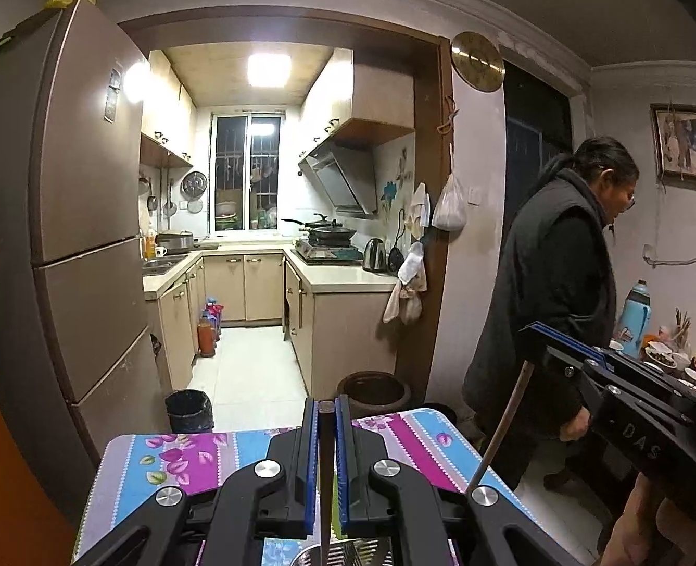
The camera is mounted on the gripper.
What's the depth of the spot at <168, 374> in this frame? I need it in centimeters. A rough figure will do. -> 151 centimeters
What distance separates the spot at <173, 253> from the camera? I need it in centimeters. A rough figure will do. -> 254 centimeters
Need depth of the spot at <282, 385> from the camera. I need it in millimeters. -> 2129 millimeters
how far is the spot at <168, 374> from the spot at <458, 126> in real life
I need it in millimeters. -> 1968 millimeters
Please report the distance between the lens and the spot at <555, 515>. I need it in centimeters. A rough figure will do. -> 98 centimeters
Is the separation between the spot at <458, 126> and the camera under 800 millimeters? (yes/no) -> no
